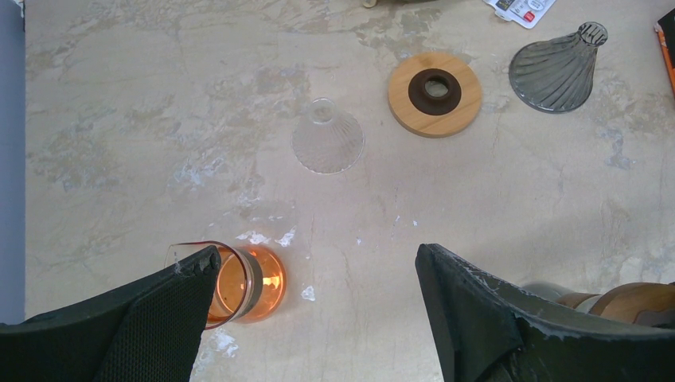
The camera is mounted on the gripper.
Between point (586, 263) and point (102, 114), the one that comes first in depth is point (586, 263).
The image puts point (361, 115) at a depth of 452 mm.
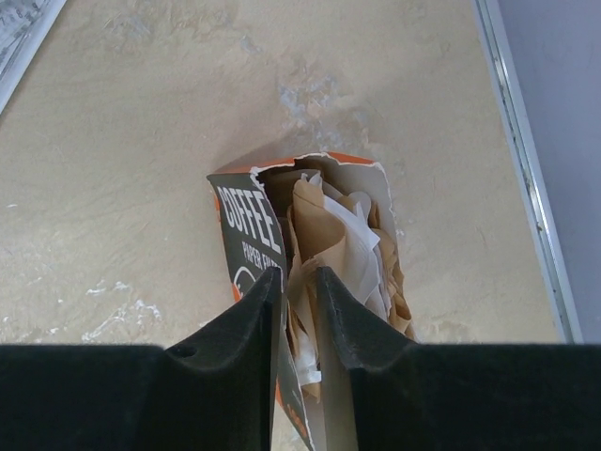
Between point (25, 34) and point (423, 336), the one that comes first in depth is point (25, 34).
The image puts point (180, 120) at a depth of 274 mm.
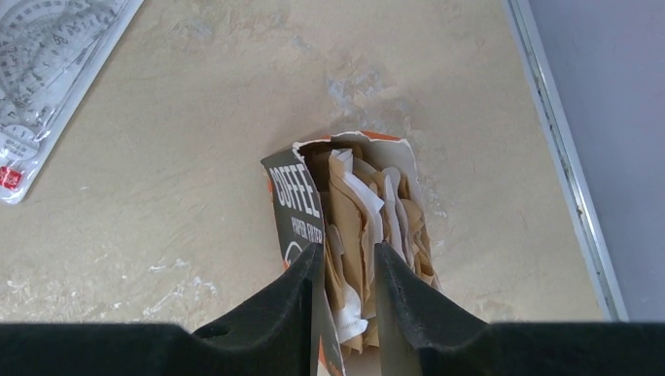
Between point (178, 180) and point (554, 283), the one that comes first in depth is point (178, 180).
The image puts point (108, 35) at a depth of 300 mm.
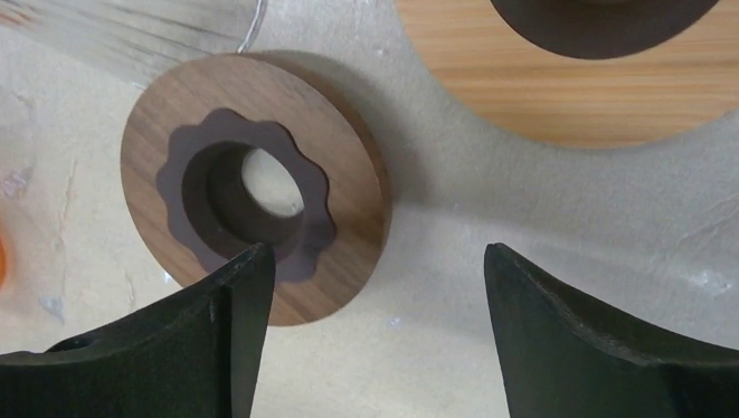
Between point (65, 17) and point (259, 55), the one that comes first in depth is point (259, 55).
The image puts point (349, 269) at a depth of 166 mm.
